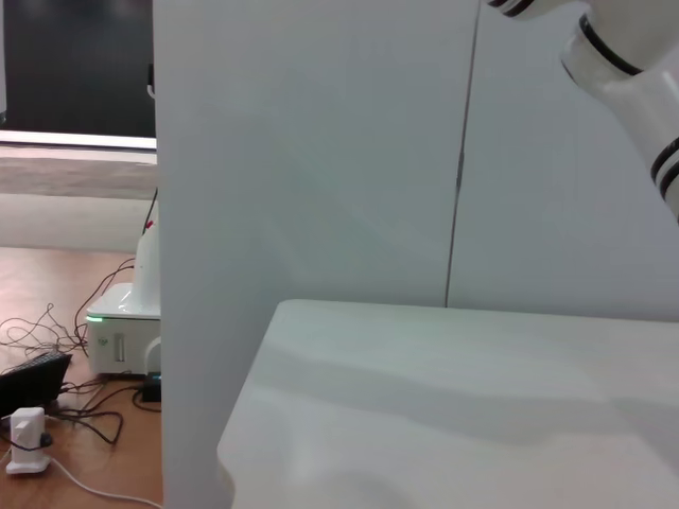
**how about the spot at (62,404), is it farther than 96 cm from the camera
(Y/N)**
Y

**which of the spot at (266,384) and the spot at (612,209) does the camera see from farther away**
The spot at (612,209) is the more distant one.

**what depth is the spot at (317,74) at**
Around 79.1 cm.

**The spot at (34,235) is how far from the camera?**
Around 361.3 cm.

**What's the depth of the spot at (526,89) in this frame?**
Maybe 78.7 cm.

